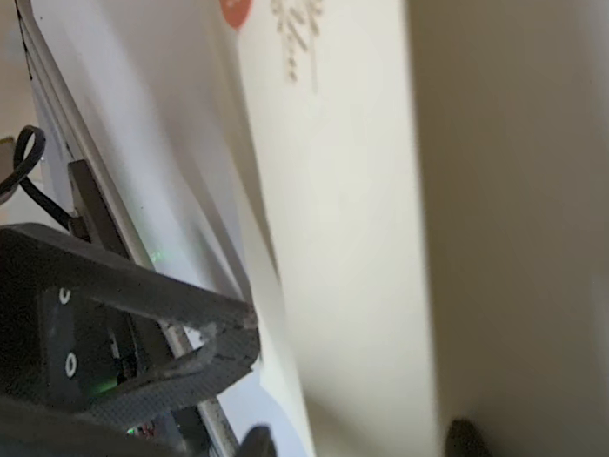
[request] In terms of distance from the camera, by what margin does the point at x=65, y=244 exceed the point at x=404, y=453? Report lengths in millimeters. Digits only.
[reply] 78
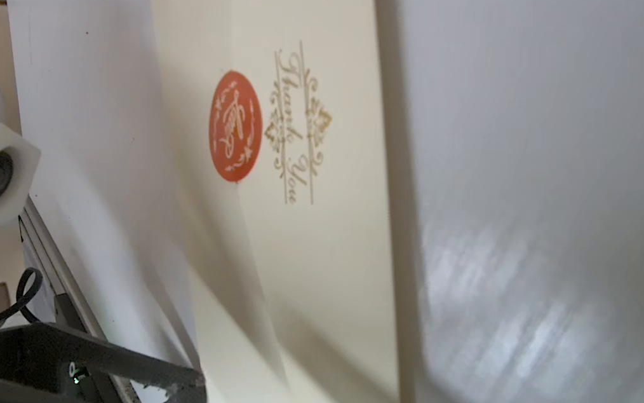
[request] In terms of distance from the camera, by what margin does the point at x=376, y=153 exceed the point at x=538, y=129? Report lengths in millimeters. Digits only.
[reply] 23
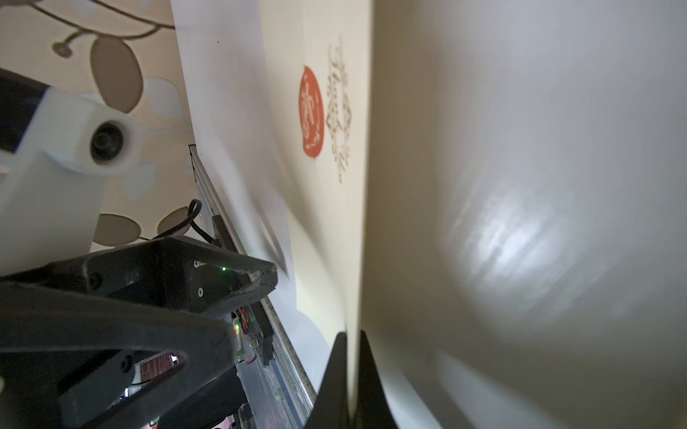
[request] In terms of distance from the camera, by what margin does the point at x=296, y=340 exceed the point at x=87, y=148? Report lengths in millimeters. Digits only.
[reply] 78
